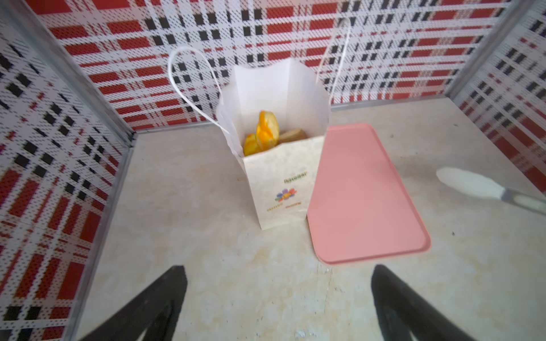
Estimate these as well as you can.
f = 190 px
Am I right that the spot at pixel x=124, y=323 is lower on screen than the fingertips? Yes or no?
Yes.
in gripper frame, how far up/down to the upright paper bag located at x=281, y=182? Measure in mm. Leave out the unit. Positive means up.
-66
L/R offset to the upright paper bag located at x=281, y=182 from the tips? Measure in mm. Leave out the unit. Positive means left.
-11
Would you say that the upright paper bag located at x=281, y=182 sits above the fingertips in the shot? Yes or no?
Yes.
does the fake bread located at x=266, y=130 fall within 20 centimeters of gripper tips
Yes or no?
No.
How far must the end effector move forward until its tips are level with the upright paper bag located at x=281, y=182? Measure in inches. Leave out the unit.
7.9
